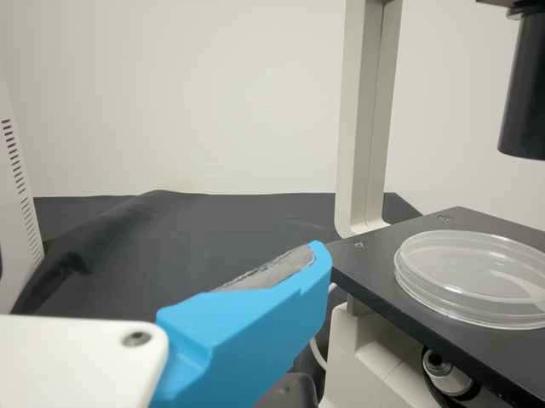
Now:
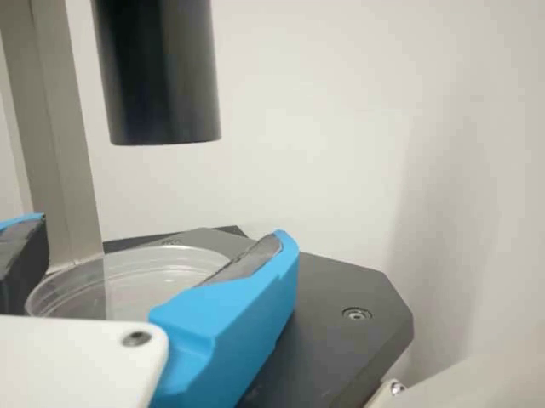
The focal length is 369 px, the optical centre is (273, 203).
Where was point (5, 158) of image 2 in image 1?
[211, 162]
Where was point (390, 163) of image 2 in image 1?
out of view
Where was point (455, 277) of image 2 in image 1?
out of view
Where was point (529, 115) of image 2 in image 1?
out of view
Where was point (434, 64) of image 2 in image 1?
out of view
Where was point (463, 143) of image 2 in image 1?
out of view
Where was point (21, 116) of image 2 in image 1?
[357, 155]
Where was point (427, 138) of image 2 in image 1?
out of view
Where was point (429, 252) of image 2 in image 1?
out of view
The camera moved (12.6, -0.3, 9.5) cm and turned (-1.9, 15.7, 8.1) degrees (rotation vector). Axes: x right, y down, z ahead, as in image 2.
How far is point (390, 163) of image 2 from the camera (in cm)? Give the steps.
Same point in image 1: out of view, so can't triangulate
Depth by eye ~ 59.5 cm
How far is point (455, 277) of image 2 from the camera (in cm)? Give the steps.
Same point in image 1: out of view, so can't triangulate
Depth by eye ~ 61.6 cm
